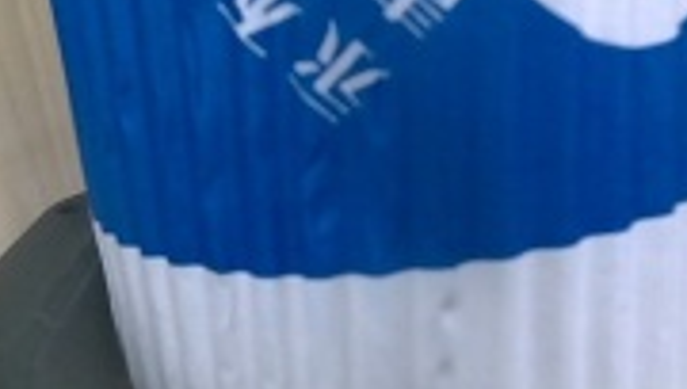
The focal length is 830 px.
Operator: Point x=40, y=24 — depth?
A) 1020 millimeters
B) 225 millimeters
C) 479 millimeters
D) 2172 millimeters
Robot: B)
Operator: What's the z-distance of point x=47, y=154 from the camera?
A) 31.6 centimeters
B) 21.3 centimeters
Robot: B)
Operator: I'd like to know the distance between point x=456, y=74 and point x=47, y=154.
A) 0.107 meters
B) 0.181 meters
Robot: B)
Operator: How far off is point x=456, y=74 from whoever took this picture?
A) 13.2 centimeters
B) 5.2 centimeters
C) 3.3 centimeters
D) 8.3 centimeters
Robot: B)
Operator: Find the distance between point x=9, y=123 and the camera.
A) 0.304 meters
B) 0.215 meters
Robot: B)
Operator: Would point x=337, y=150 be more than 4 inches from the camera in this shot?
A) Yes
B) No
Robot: B)
